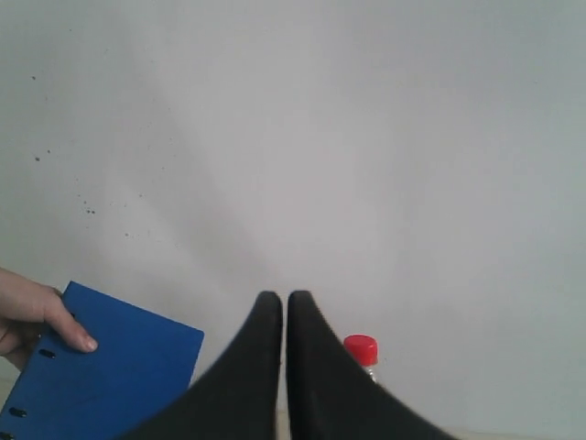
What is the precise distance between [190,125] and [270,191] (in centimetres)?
14.8

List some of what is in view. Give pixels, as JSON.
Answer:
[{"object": "blue binder", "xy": [101, 380]}]

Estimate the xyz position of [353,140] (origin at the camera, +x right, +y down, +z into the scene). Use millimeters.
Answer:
(85, -84, 615)

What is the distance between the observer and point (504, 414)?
63.7 cm

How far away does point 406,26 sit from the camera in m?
0.580

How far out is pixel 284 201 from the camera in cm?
64.8

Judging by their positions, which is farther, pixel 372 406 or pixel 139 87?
pixel 139 87

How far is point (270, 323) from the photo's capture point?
0.097 metres

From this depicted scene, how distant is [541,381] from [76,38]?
2.641 feet

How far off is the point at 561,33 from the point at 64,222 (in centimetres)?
73.3

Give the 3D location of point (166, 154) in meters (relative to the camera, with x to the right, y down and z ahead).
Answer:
(-0.183, -0.070, 0.661)

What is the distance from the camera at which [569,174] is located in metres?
0.571

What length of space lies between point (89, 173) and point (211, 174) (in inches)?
7.43

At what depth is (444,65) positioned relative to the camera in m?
0.581

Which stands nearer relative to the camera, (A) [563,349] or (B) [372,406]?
(B) [372,406]

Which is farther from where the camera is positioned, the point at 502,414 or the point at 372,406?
the point at 502,414

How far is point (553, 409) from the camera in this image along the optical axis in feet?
2.038

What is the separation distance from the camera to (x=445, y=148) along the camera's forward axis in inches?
23.51
